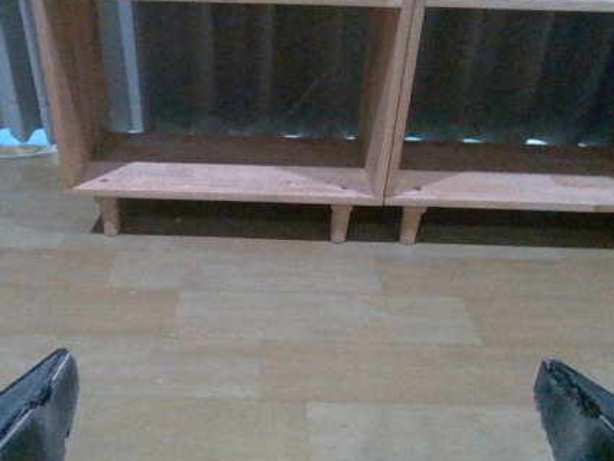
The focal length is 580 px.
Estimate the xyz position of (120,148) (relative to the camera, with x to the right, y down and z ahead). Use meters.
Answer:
(-0.420, -0.186, 1.273)

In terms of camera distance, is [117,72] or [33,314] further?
[117,72]

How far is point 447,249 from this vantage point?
1.158 metres

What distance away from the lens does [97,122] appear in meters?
1.211

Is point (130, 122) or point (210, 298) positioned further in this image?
point (130, 122)

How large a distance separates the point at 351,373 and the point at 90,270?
1.648 ft

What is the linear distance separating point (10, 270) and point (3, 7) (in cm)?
70.9

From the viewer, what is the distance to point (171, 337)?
873 mm

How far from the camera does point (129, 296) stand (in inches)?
37.53

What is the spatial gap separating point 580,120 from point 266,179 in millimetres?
799

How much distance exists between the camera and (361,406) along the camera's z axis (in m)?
0.786

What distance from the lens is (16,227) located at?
1.116m

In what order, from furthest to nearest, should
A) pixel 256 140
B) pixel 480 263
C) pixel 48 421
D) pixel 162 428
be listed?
pixel 256 140, pixel 480 263, pixel 162 428, pixel 48 421

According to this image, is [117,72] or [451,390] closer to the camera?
[451,390]

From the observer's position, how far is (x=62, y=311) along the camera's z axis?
0.906 metres

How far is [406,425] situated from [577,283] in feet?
1.653

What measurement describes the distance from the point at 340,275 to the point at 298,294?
101 mm

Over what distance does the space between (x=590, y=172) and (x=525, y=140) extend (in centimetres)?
22.4

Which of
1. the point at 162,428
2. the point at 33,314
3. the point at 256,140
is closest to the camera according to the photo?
the point at 162,428

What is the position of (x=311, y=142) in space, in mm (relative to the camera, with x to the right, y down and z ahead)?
(8, -205, 1366)

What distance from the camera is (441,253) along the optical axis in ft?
3.758

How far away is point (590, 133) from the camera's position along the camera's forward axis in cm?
145.4

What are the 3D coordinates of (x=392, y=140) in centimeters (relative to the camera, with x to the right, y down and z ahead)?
(15.6, -16.6, 110.1)
